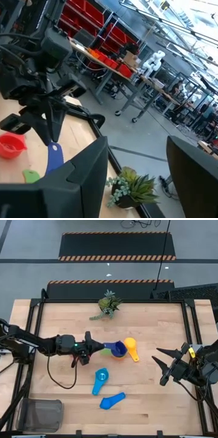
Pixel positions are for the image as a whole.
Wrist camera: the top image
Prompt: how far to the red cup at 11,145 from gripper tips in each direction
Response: Left 26 centimeters / down 18 centimeters / forward 29 centimeters.

